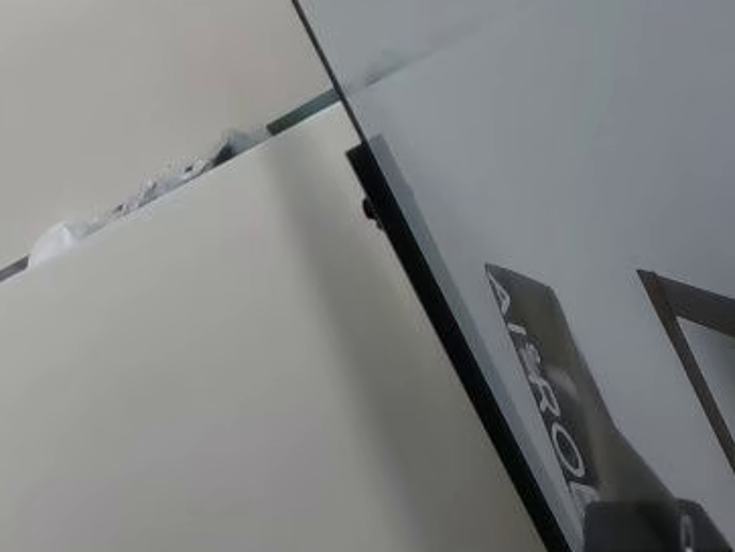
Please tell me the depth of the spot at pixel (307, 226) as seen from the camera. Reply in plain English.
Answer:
Somewhere near 105.9 cm.
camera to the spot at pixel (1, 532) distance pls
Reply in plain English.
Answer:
Roughly 104.5 cm.
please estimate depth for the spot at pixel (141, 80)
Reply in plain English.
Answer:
The camera is 116.8 cm from the spot at pixel (141, 80).
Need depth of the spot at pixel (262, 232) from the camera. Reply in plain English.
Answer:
105.7 cm, roughly.
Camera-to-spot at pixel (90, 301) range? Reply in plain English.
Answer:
105.2 cm from the camera.
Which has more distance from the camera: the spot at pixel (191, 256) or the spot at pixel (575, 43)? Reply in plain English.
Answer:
The spot at pixel (191, 256) is the farther one.
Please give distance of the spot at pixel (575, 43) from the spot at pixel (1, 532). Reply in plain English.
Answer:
82.1 cm
